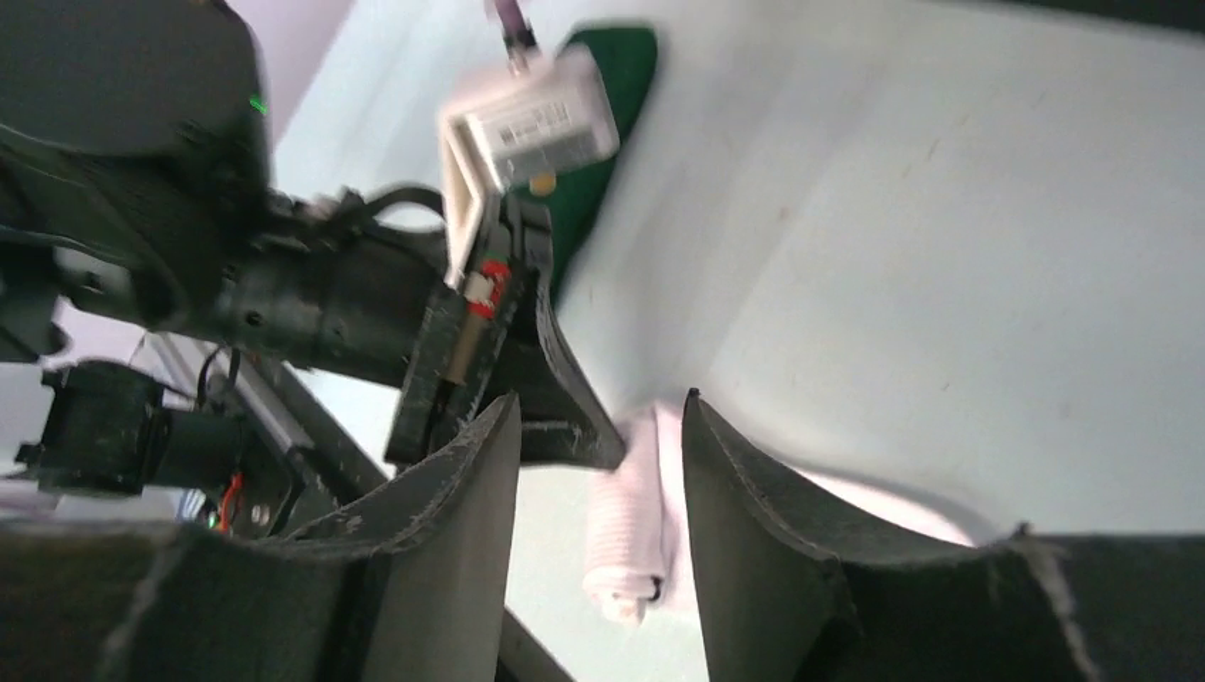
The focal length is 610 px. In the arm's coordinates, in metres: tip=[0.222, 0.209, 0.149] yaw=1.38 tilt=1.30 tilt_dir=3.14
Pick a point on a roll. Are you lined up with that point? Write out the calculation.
Roll: at (631, 527)
Spot straight below the gripper: (794, 476)
Offset right in the image ≈ -0.066 m
Offset up in the image ≈ -0.021 m
Image right, in the arm's axes = (cos(yaw), sin(yaw)) = (cos(1.38), sin(1.38)) = (0.190, 0.982)
Image up, in the arm's axes = (-sin(yaw), cos(yaw)) = (-0.982, 0.190)
Move = offset right × image right + offset up × image up = -0.066 × (0.190, 0.982) + (-0.021) × (-0.982, 0.190) = (0.008, -0.069) m
Target = tip + move = (0.222, 0.209) + (0.008, -0.069) = (0.230, 0.140) m
Length of the move = √(0.008² + (-0.069)²) = 0.069 m
Lined up (within 0.02 m)? 0.069 ≥ 0.02, so no
